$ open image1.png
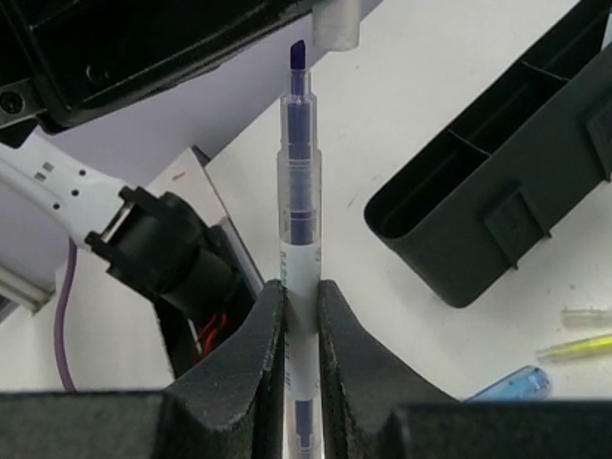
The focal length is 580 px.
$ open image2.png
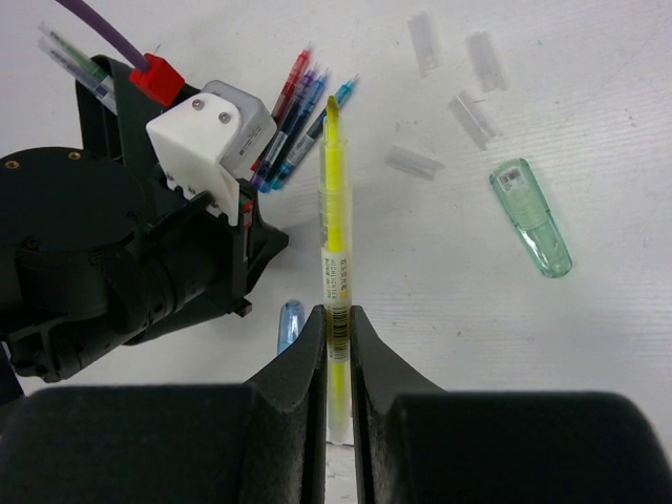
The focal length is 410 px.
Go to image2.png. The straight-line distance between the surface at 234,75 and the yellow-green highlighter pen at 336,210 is 33.7 centimeters.
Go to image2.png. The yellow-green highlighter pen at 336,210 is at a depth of 12.0 centimeters.
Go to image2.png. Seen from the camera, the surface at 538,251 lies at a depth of 28.1 centimeters.
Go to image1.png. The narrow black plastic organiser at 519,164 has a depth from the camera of 37.1 centimeters.
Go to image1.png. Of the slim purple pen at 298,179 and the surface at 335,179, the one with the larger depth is the surface at 335,179.
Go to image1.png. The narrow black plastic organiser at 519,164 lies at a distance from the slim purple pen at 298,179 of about 28.4 centimeters.
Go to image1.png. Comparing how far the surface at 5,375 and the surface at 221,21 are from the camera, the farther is the surface at 5,375.
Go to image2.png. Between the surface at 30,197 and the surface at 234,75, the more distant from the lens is the surface at 234,75.
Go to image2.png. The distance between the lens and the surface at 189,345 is 44.8 centimeters.
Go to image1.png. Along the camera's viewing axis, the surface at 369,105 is 64.0 centimeters out.
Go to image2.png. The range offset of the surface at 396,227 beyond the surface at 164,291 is 9.5 centimeters.
